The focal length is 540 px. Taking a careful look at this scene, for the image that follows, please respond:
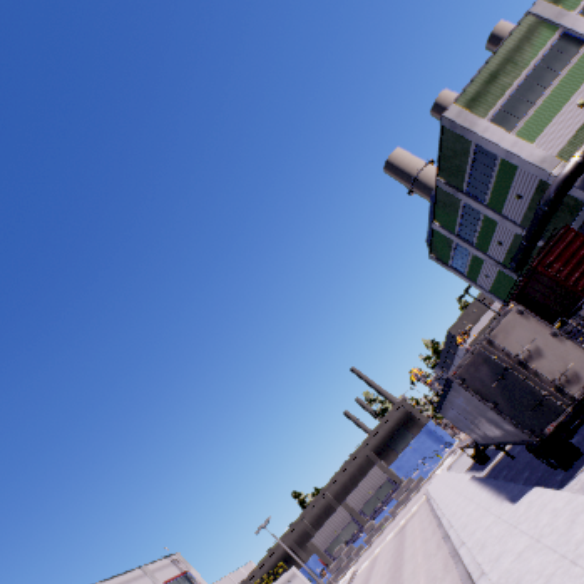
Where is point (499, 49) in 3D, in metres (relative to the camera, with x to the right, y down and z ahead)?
(12.57, -14.63, 38.02)

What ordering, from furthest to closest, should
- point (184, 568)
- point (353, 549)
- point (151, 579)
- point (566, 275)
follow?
point (353, 549)
point (184, 568)
point (151, 579)
point (566, 275)

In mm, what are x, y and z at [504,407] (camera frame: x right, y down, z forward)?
(5610, 3235, 14828)

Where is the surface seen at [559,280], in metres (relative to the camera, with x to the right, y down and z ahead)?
(14.85, -0.27, 32.71)

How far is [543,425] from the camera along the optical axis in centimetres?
1441

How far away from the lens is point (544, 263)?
3321cm

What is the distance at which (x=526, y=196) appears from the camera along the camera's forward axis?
3871 cm

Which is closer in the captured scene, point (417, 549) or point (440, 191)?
point (417, 549)

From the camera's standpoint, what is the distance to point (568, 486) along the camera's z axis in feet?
46.2

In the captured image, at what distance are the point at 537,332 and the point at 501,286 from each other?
40.9 metres

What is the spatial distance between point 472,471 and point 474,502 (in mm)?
15894

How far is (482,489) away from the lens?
2217 centimetres

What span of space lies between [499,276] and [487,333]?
3926cm

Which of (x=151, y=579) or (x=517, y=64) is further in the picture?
(x=151, y=579)

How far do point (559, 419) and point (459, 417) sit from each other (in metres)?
9.07

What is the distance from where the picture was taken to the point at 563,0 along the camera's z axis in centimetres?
3812

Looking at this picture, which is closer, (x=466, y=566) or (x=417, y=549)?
(x=466, y=566)

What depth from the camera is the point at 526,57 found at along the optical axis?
123ft

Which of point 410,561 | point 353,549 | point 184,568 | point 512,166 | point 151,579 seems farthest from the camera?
point 353,549

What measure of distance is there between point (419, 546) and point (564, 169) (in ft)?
73.8

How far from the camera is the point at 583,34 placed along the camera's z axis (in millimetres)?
36903

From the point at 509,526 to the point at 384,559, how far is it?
94.9 feet

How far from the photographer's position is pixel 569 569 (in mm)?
8263
